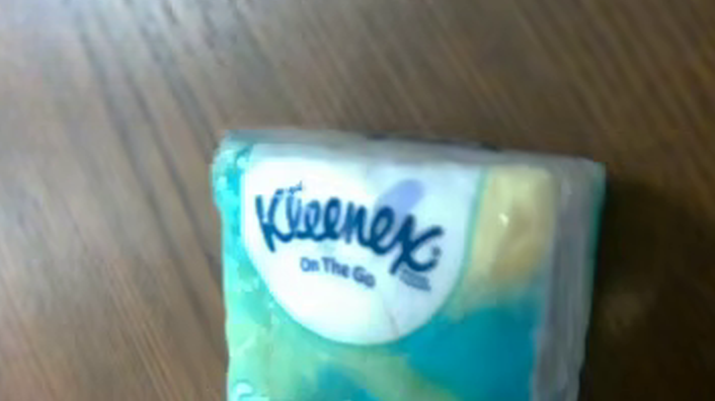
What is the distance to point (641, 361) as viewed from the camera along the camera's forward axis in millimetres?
93

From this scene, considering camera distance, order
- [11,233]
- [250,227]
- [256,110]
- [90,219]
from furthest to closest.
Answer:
[11,233]
[90,219]
[256,110]
[250,227]

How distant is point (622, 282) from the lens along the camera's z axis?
0.094 m

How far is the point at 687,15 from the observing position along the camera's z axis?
86 mm

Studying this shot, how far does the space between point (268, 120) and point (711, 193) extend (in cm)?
8.1

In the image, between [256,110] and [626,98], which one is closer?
[626,98]

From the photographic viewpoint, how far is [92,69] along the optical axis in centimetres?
16.2

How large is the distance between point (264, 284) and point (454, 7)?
0.054m

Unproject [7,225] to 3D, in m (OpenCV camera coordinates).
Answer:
(-0.096, 0.007, 0.192)

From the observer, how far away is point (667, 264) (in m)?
0.090

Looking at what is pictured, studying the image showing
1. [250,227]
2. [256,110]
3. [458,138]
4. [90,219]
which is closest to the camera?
[250,227]

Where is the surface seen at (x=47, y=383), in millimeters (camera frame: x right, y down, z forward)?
(-85, 51, 188)

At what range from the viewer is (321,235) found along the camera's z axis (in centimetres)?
8.0

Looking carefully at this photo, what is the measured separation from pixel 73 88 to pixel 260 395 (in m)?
0.107

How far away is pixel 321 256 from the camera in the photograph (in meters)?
0.081

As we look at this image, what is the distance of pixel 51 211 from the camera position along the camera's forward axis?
0.583ft

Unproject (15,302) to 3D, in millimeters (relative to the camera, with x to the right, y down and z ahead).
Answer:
(-96, 29, 194)

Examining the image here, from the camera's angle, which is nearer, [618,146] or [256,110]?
[618,146]

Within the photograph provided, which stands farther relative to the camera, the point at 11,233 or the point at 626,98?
the point at 11,233

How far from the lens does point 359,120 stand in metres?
0.119

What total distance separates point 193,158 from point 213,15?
3.0 centimetres

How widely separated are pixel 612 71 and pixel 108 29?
4.51 inches
